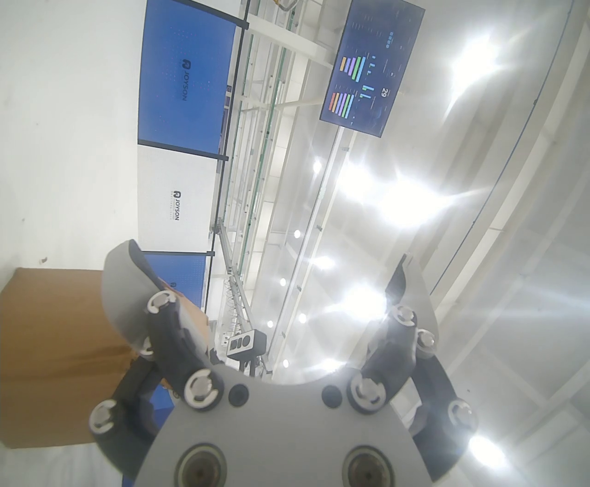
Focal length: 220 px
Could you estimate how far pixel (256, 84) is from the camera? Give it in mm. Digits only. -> 4040
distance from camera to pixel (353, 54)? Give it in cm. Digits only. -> 278.0
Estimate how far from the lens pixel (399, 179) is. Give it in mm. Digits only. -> 4201
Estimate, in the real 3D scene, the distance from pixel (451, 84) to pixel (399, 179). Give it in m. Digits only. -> 1.647
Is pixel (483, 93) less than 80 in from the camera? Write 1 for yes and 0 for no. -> 0
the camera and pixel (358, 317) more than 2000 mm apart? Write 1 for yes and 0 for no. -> 1
